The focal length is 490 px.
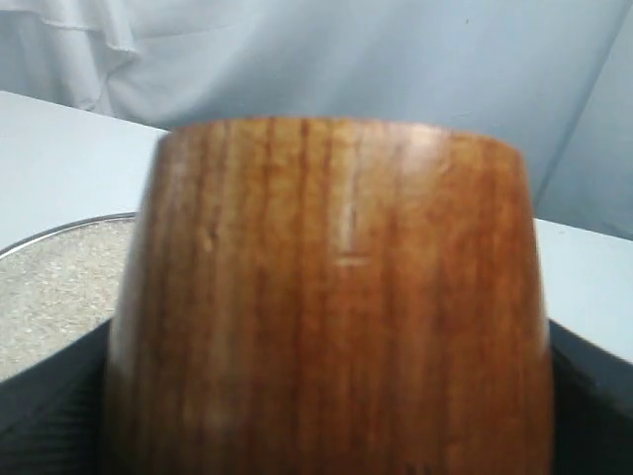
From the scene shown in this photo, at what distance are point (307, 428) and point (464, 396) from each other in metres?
0.02

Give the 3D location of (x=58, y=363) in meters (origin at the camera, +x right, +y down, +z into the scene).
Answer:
(-0.043, 0.024, 0.082)

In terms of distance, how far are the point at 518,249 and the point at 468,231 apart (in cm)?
1.3

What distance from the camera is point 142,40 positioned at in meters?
0.90

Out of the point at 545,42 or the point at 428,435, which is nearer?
the point at 428,435

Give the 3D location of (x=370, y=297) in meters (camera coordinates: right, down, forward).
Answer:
(0.007, 0.011, 0.066)

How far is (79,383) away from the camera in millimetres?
77

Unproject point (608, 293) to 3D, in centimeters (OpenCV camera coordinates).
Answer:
(24.4, 6.3, 41.1)

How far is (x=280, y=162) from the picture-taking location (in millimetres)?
68

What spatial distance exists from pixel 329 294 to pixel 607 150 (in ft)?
2.08

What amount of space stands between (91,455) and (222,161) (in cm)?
5.4

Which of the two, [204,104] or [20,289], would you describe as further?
[204,104]

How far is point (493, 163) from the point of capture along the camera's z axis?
7.7 centimetres

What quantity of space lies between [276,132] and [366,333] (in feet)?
0.10

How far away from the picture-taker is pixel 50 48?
93.1cm

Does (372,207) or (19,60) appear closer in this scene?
(372,207)

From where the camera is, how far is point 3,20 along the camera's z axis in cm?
95.6

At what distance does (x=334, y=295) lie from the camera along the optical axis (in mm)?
65

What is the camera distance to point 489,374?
0.07 metres

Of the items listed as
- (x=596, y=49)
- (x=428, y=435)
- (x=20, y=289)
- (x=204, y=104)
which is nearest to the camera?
(x=428, y=435)

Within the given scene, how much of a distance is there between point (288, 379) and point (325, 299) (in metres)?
0.01

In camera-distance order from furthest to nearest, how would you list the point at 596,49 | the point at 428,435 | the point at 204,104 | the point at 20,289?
the point at 204,104
the point at 596,49
the point at 20,289
the point at 428,435

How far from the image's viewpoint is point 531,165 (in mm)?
642
